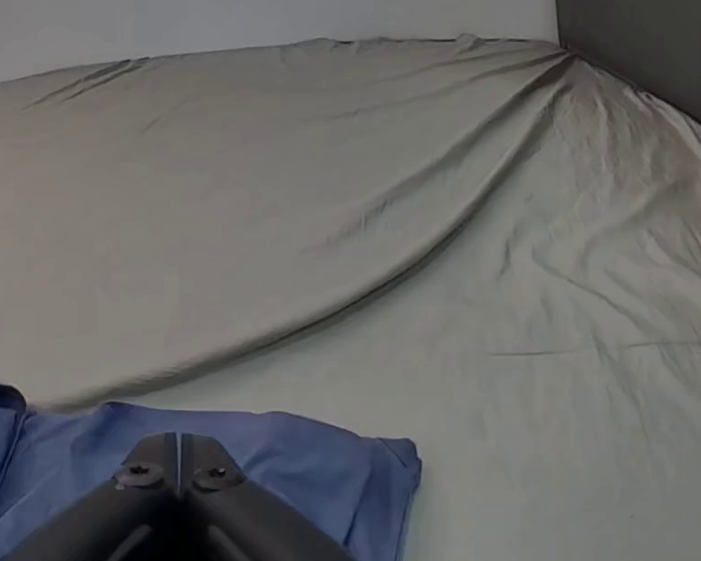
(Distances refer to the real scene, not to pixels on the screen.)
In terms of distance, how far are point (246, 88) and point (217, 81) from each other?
0.12 meters

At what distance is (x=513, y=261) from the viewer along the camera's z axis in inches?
18.59

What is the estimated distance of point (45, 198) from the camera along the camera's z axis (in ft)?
2.01

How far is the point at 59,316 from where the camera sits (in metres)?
0.41

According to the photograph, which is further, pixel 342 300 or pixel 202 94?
pixel 202 94

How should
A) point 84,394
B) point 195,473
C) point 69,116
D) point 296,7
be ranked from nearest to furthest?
point 195,473, point 84,394, point 69,116, point 296,7

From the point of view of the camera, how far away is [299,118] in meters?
0.82

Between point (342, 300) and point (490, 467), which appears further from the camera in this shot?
point (342, 300)

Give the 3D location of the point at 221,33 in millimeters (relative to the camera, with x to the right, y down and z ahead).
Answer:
(-343, -719, 1344)

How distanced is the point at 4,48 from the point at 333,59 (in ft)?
3.76

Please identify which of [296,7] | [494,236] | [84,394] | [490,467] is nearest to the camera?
[490,467]

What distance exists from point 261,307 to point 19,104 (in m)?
1.11

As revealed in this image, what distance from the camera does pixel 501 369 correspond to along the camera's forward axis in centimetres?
36.9

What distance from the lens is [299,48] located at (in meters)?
1.30

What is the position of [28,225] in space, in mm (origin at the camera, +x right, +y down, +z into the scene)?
(-401, -65, 554)

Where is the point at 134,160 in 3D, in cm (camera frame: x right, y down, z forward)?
(-31.9, -18.0, 70.5)

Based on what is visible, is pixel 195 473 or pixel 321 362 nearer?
pixel 195 473

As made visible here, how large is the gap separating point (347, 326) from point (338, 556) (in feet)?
1.10

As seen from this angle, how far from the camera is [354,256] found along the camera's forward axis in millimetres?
484

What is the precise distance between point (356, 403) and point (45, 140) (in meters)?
0.83

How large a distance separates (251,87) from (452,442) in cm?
87.6

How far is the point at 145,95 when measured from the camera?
1.02m

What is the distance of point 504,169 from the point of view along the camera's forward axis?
2.044 ft
